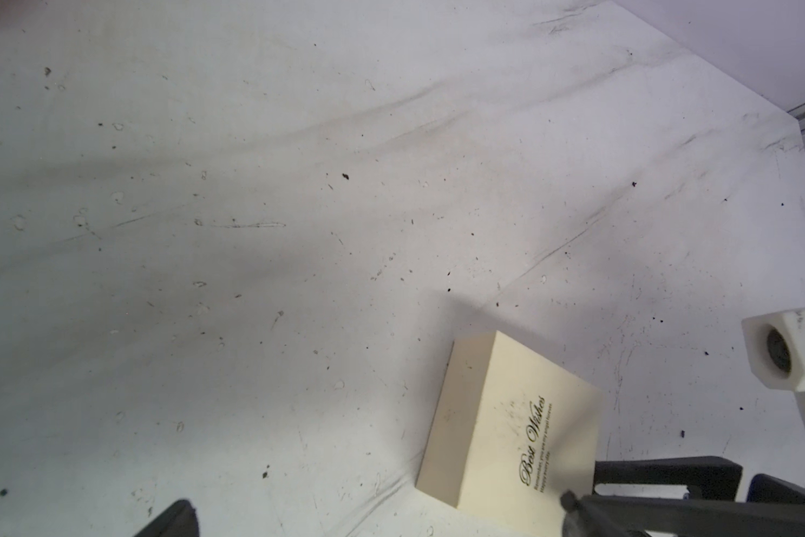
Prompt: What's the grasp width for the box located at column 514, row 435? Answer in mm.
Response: 86 mm

